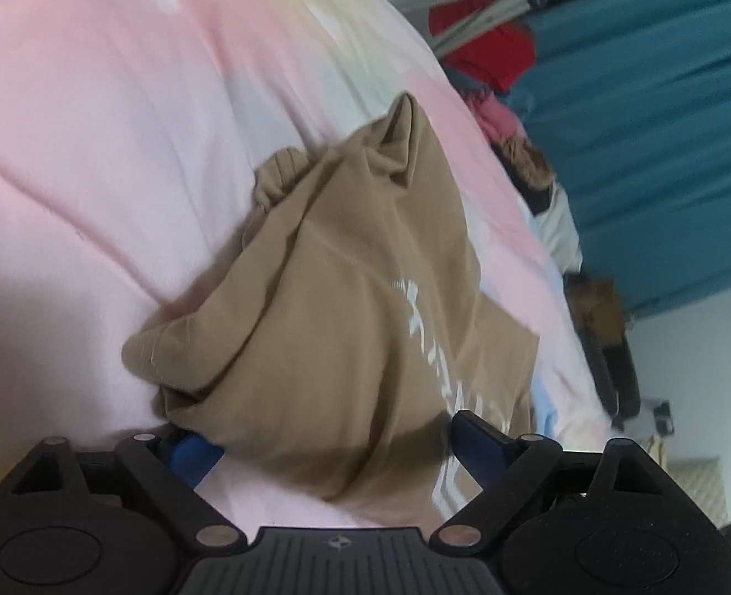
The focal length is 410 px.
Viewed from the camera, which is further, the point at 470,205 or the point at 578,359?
the point at 578,359

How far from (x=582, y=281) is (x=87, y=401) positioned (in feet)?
6.809

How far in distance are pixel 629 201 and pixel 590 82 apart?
57.5 cm

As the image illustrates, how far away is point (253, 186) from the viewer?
0.188 meters

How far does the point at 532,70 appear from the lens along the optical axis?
1.309 metres

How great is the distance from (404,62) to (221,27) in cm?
29.4

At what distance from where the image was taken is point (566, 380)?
61.9 cm

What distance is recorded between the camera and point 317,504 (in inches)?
5.58

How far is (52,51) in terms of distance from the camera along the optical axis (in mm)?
111

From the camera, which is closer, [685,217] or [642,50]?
[642,50]

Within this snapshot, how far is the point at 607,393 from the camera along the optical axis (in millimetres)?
1355

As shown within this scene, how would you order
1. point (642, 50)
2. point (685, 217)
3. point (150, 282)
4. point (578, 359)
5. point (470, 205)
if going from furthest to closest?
point (685, 217) > point (642, 50) > point (578, 359) > point (470, 205) > point (150, 282)

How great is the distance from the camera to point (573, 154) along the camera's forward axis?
150.8 centimetres

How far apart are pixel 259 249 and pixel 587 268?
202.1 cm

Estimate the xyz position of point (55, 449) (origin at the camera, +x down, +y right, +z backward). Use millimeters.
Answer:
(35, -73, -72)

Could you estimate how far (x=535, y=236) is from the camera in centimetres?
65.6

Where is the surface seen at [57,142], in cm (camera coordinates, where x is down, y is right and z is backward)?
(-5.7, -10.8, -10.9)

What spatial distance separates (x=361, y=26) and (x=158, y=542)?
1.553 feet

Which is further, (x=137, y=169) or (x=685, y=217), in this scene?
(x=685, y=217)

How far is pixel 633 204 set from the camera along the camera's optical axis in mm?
1551

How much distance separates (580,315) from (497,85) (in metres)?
1.066

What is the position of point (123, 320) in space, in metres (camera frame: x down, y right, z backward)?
(0.007, -0.077, -0.115)

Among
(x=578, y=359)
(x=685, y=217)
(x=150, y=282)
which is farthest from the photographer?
(x=685, y=217)
